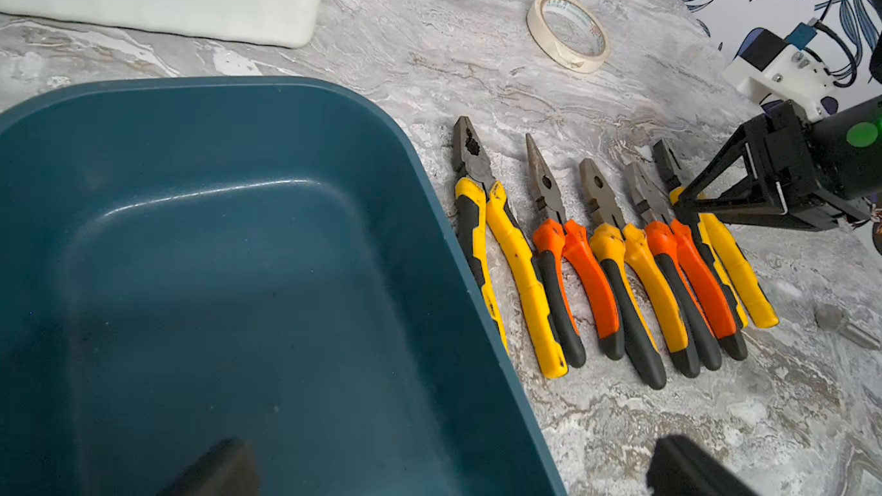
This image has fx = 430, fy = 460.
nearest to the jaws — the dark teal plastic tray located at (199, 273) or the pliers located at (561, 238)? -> Pretty sure it's the dark teal plastic tray.
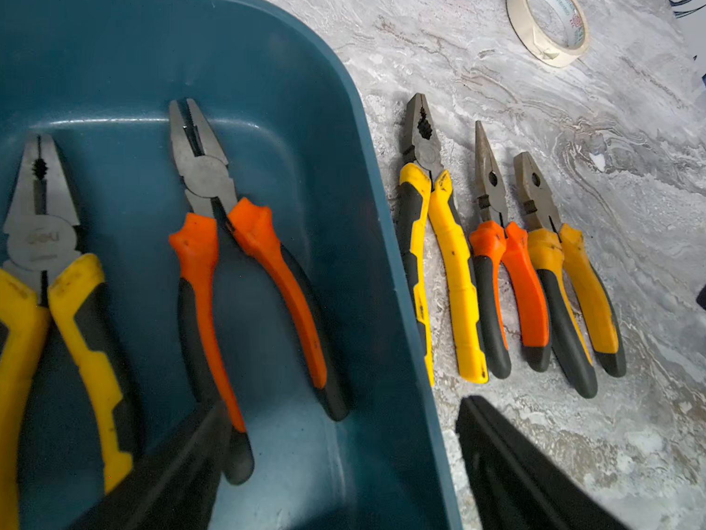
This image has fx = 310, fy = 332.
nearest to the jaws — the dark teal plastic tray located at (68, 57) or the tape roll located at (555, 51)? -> Pretty sure it's the dark teal plastic tray.
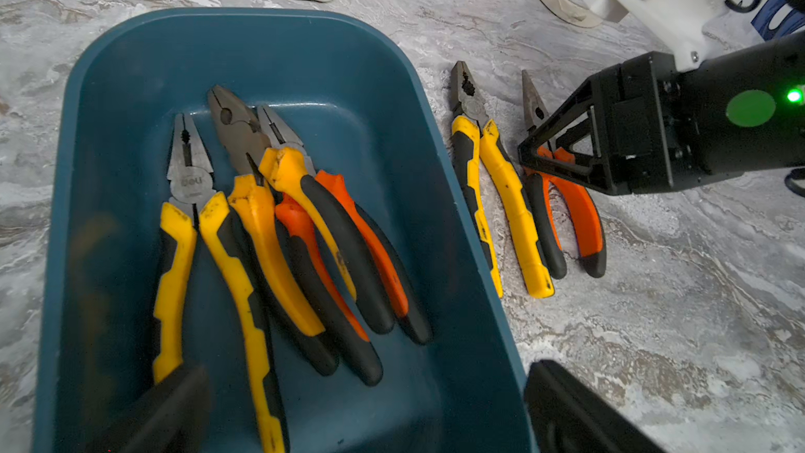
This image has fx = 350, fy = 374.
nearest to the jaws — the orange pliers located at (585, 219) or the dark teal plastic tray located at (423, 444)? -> Pretty sure it's the dark teal plastic tray.
